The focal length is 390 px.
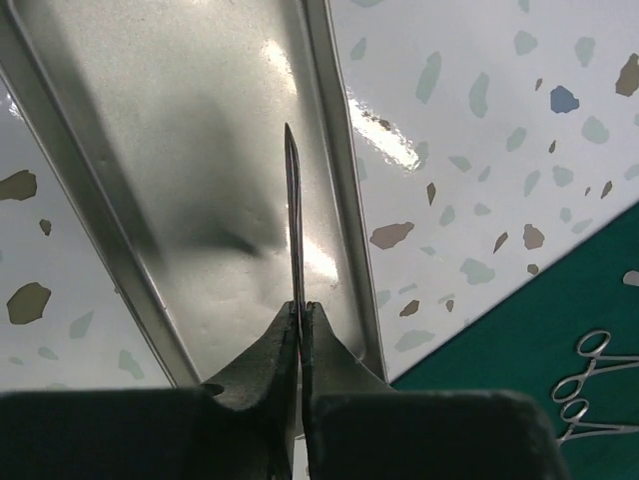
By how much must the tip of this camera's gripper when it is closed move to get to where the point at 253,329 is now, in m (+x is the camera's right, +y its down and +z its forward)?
(-0.027, 0.017, 0.038)

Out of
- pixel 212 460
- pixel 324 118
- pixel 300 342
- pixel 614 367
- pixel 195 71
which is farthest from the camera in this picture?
pixel 614 367

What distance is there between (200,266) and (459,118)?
0.129 meters

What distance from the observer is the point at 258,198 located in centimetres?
15.9

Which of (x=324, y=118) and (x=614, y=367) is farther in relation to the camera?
(x=614, y=367)

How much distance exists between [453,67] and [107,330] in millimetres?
182

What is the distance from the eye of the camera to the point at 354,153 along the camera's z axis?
163 millimetres

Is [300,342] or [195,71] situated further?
[195,71]

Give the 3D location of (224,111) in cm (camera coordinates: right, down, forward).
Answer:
(-3.7, -4.8, 14.1)

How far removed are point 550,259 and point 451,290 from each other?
2.61 inches

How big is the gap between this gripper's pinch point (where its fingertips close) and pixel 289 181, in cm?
5.0

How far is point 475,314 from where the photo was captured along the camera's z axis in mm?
228

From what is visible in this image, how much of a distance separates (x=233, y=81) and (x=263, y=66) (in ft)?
0.039

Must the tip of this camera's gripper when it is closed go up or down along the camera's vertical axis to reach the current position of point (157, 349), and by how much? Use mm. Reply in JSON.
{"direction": "down", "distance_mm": 24}

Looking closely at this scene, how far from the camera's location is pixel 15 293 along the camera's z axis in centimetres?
14.7

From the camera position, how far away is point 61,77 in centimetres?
12.2

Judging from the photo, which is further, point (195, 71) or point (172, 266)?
point (172, 266)

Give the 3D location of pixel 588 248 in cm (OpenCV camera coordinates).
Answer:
(15.9, 0.3, 23.3)

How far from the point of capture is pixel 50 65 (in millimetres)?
120

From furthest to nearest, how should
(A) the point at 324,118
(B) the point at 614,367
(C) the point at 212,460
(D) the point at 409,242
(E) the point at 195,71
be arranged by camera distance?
(B) the point at 614,367, (D) the point at 409,242, (A) the point at 324,118, (E) the point at 195,71, (C) the point at 212,460

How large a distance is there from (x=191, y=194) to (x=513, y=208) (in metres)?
0.159

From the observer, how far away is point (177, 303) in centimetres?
16.8

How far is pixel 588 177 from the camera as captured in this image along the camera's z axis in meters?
0.209

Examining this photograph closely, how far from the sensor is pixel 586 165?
205mm

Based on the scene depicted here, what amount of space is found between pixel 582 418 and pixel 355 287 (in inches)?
10.59

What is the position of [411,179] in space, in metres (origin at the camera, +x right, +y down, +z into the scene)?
(0.039, -0.029, 0.177)

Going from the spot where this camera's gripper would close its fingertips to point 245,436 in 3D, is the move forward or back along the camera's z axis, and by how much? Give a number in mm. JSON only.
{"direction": "back", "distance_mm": 102}
